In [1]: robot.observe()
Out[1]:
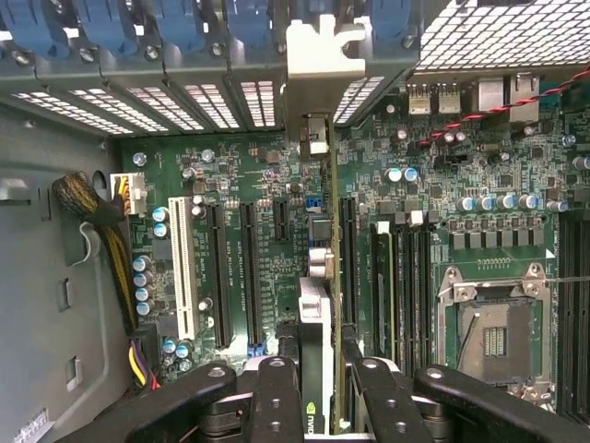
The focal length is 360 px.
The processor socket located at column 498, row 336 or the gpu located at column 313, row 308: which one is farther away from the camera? The processor socket is further away.
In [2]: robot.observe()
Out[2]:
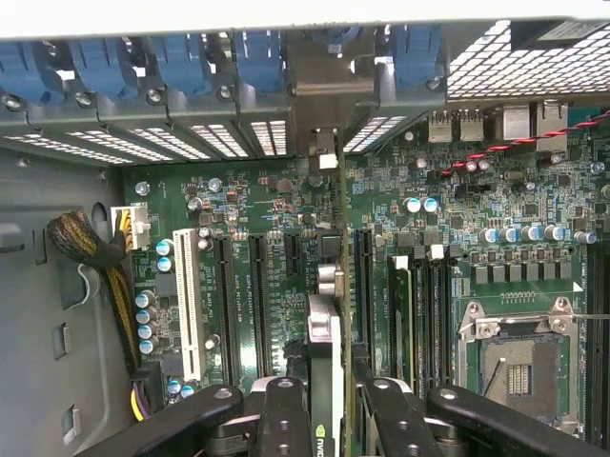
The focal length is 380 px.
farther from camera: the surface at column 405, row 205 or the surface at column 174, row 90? The surface at column 405, row 205, by depth.
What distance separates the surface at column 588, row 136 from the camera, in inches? Close to 8.8in.
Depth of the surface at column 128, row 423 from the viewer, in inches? Somewhere near 8.5in.
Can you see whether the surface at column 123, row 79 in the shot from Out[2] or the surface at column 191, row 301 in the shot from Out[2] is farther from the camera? The surface at column 191, row 301 in the shot from Out[2] is deeper.
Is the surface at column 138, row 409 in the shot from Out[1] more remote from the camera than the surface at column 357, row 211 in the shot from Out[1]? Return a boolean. false
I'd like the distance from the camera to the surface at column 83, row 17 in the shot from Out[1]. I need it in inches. Its depth is about 3.9in.
